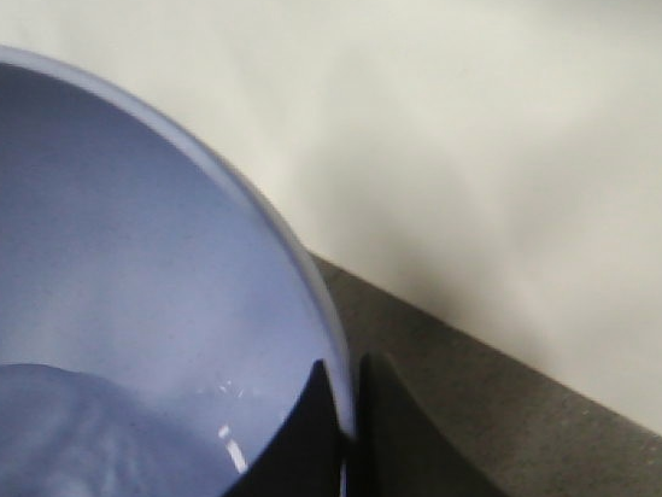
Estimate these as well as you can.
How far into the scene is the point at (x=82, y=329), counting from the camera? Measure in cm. Around 15.7 cm.
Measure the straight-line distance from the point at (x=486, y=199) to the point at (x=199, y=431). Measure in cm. Around 21.9 cm.
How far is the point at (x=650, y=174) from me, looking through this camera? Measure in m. Around 0.259 m.
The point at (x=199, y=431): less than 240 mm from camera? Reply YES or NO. YES.
